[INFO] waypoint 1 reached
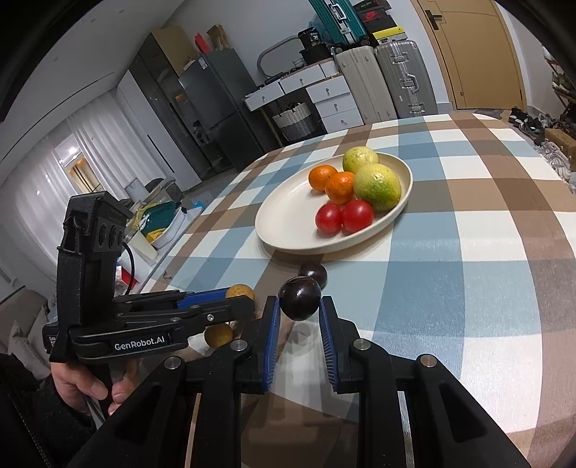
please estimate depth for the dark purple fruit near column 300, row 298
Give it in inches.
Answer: 4.8 inches
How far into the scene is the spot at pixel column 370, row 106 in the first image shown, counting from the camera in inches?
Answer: 60.3 inches
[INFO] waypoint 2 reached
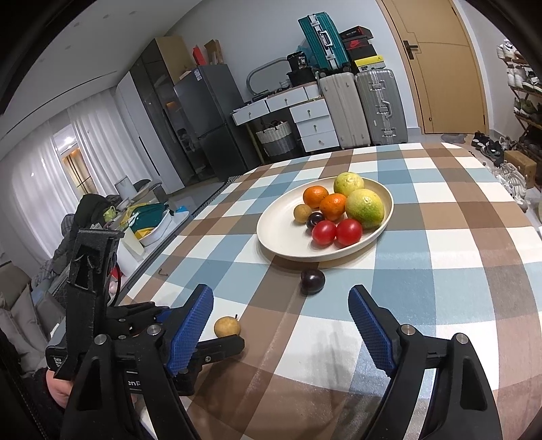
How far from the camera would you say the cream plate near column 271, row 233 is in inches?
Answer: 12.4 inches
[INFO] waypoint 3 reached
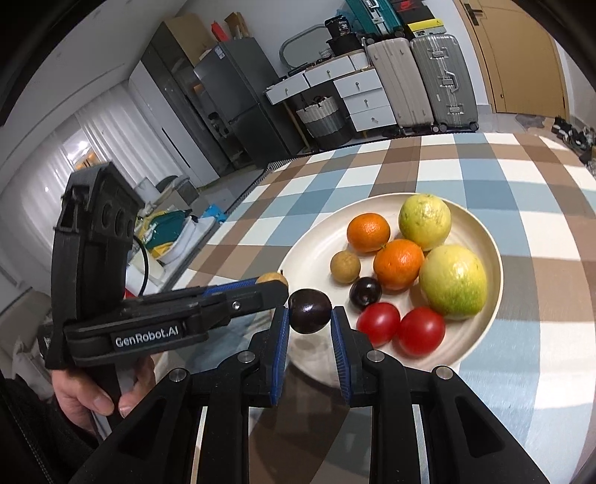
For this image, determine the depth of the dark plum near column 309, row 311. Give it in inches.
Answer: 4.7 inches
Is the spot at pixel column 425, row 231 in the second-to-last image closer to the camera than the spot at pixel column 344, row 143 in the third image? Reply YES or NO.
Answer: YES
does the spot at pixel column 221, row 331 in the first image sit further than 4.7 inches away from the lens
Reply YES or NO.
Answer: YES
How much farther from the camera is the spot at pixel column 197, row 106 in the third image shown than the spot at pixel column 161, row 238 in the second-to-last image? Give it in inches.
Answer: 58.2 inches
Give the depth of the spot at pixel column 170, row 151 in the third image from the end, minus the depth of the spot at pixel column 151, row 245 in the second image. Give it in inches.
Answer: 81.7 inches
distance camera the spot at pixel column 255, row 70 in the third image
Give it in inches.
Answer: 64.4 inches
